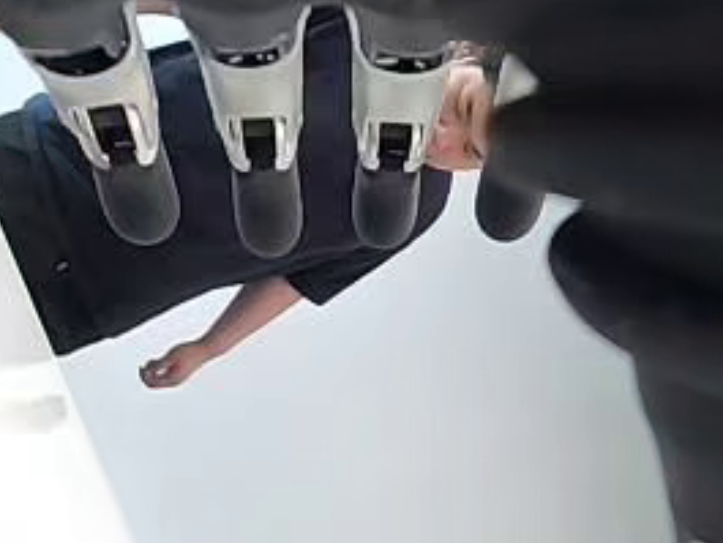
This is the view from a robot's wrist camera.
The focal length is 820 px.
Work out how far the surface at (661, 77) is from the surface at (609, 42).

5 mm

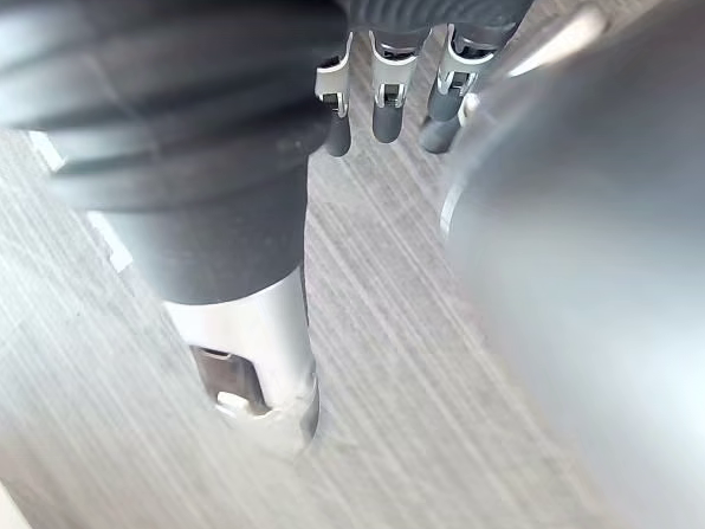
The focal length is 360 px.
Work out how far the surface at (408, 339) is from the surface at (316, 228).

254 mm

